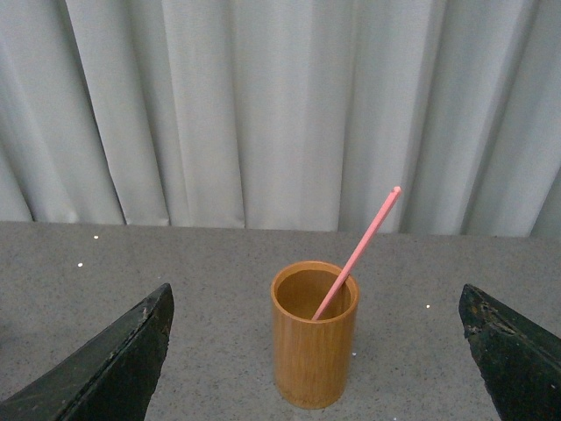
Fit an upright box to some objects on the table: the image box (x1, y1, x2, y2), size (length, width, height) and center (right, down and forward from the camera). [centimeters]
brown cup: [271, 261, 359, 409]; [7.5, 7.4, 12.9]; [3.1, 12.8, 34.3] cm

